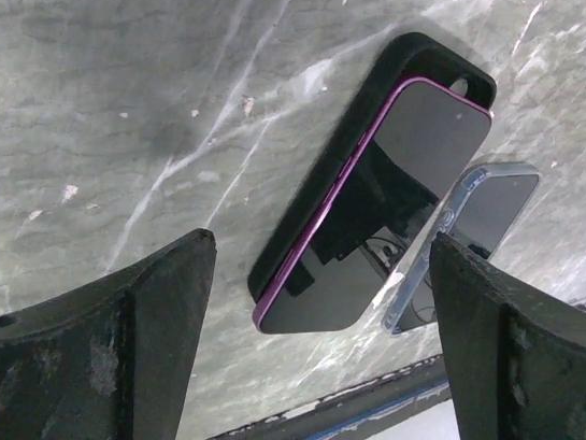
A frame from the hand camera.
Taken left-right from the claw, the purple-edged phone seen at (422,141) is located 4.2 cm to the right.
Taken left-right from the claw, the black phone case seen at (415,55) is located 3.5 cm to the right.
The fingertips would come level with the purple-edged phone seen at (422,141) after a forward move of 6.6 cm.
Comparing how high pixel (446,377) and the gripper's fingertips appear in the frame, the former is lower.
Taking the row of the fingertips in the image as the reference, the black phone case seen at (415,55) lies above it.
